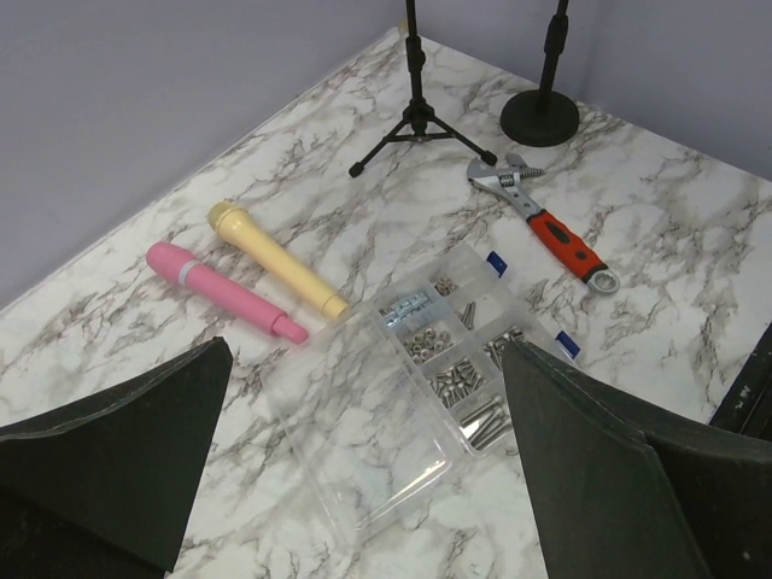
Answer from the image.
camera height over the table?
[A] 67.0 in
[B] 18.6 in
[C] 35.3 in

B

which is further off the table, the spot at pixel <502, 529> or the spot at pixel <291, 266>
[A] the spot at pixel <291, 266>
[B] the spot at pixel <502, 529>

A

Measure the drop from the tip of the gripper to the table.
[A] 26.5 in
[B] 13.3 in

B

